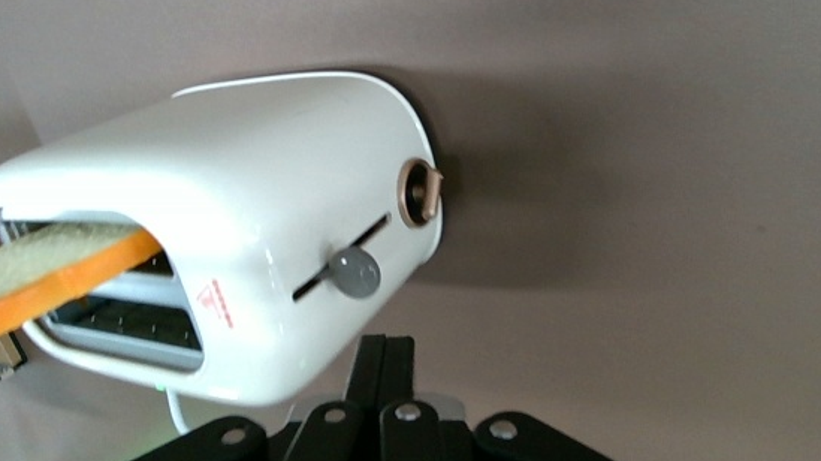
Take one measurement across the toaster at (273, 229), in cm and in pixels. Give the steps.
True span ≈ 25.8 cm
Edges: (24, 329), (433, 165)
Span in the image = √((433 - 24)² + (329 - 165)²) = 441 px
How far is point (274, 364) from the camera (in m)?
0.246
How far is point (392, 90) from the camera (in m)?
0.338
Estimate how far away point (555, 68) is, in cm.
30.6
